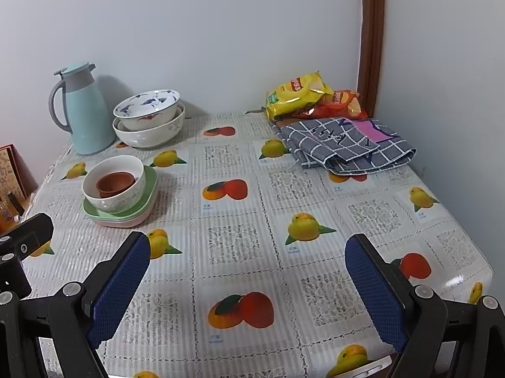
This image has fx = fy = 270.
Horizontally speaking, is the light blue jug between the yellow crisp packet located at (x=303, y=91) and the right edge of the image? no
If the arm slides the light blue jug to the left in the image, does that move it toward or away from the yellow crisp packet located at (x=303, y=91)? away from
